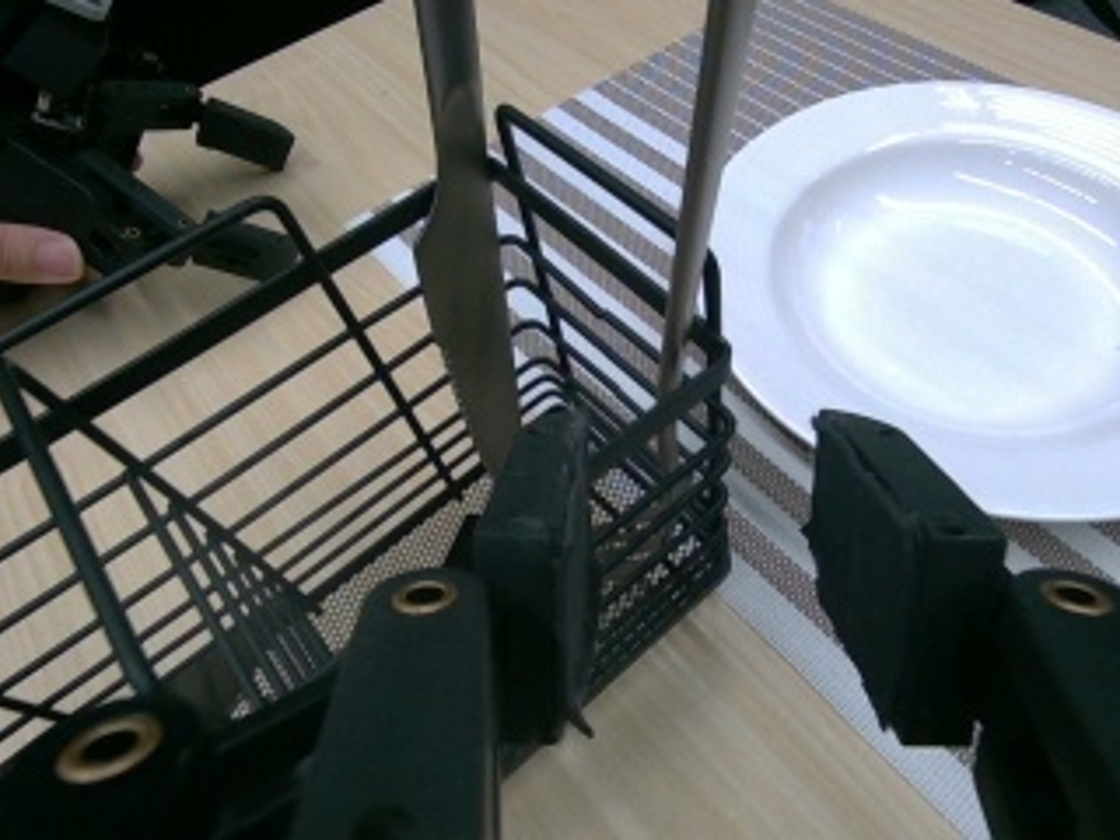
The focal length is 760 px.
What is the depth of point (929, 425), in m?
0.258
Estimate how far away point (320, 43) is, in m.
0.458
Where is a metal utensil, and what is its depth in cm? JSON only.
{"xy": [460, 267], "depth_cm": 17.6}
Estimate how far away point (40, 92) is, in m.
0.274
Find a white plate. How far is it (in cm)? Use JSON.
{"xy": [1016, 281], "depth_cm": 29.8}
